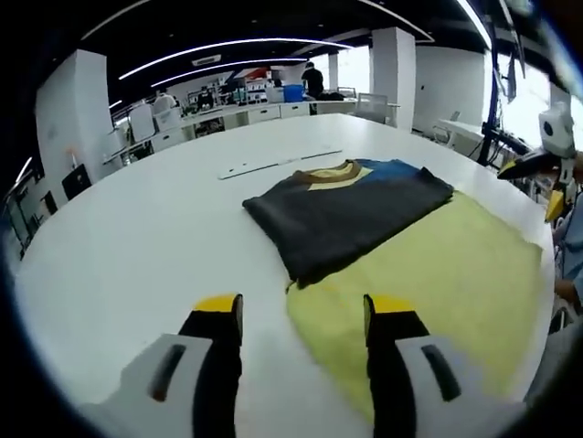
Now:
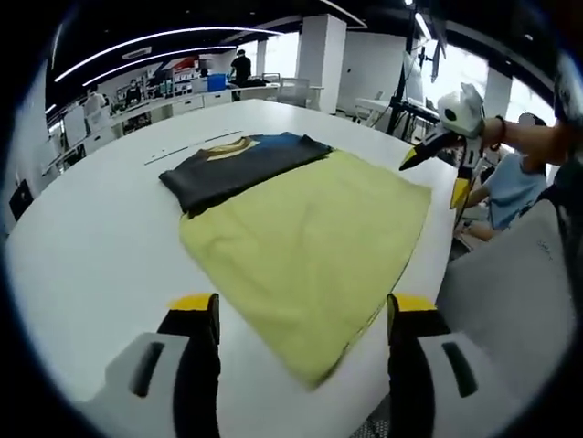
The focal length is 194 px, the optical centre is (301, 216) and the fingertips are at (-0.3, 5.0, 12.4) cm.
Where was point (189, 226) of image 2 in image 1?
[306, 304]
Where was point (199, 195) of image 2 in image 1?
[316, 252]
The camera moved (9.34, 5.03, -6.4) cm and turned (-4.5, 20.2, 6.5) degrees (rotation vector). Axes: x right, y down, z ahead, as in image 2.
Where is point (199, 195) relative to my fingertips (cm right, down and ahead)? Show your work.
In image 1: (316, 252)
Lens distortion: too large to triangulate
Estimated depth: about 24.5 cm
Right of the camera: about -14.3 cm
Down from the camera: about -3.0 cm
From the fingertips = (right, down, depth) - fingertips = (-14.3, -3.0, 24.5) - (-0.3, 5.0, 12.4) = (-14.0, -8.0, 12.1) cm
Between the fingers? no
